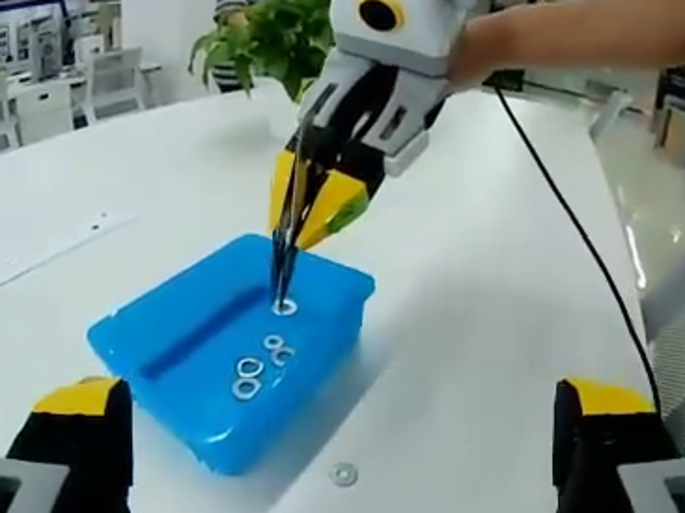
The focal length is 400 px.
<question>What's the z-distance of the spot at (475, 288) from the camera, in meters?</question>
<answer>0.362 meters</answer>
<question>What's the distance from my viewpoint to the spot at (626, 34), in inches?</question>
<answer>7.9 inches</answer>
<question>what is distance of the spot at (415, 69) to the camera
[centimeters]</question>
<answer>21.5 centimeters</answer>
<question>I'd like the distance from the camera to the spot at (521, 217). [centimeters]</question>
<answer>49.4 centimeters</answer>
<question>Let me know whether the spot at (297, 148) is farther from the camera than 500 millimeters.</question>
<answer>no</answer>
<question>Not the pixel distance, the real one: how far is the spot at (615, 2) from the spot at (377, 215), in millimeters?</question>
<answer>358 millimeters</answer>
